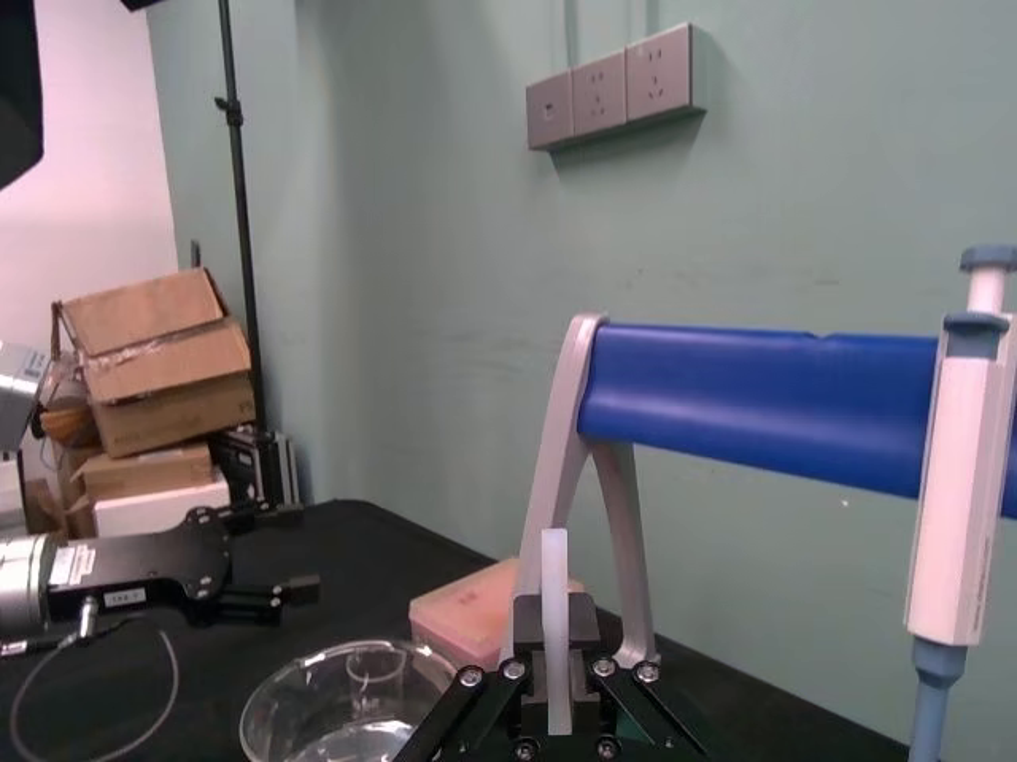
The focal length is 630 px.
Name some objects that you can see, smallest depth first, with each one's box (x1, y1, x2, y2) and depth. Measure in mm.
1. clear glass bowl: [240, 640, 456, 762]; 314 mm
2. wall power socket: [626, 24, 704, 121]; 703 mm
3. wall power socket: [572, 51, 626, 137]; 770 mm
4. wall power socket: [526, 70, 574, 149]; 834 mm
5. cardboard box: [73, 443, 213, 502]; 1548 mm
6. white box: [94, 470, 230, 537]; 1553 mm
7. cardboard box: [54, 270, 254, 457]; 1628 mm

